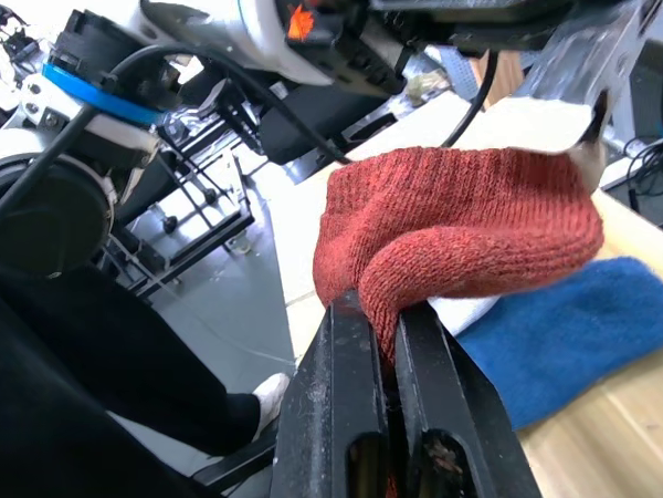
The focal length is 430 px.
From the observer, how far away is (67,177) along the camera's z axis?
0.220 metres

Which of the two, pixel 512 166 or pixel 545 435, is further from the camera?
pixel 545 435

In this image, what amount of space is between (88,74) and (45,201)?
0.068 m

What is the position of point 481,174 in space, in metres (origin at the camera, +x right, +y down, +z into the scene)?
(0.030, -0.015, 0.085)

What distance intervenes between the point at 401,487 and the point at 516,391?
25.1cm

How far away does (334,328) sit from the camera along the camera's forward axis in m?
0.073

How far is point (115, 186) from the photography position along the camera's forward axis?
0.250 meters

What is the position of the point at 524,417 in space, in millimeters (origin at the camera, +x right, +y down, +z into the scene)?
(124, 108, 273)

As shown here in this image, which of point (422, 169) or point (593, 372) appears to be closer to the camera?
point (422, 169)

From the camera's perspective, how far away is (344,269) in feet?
0.304

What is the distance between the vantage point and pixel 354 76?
6.13 inches

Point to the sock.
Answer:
(467, 227)

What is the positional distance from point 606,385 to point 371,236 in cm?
26.1

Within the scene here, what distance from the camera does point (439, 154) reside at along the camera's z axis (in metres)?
0.090

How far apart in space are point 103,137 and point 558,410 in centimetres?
31.7

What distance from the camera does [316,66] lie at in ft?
0.517

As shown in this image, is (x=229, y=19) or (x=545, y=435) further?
(x=545, y=435)

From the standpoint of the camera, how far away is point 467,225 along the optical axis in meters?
0.083
